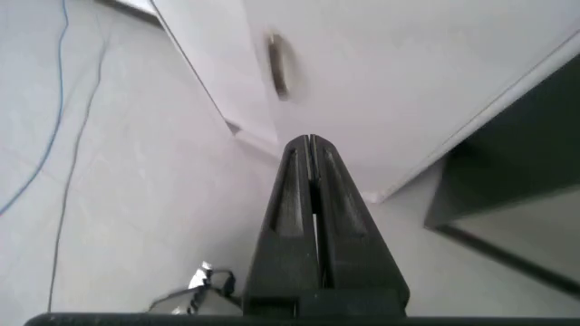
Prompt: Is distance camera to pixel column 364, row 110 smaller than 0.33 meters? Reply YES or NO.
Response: NO

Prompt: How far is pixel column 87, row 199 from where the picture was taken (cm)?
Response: around 110.7 centimeters

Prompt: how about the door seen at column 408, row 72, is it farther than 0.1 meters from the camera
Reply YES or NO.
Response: YES

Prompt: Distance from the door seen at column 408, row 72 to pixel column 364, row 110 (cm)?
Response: around 12.6 centimeters

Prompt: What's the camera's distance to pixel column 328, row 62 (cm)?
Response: around 40.0 centimeters

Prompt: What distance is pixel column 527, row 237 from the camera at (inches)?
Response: around 25.5 inches

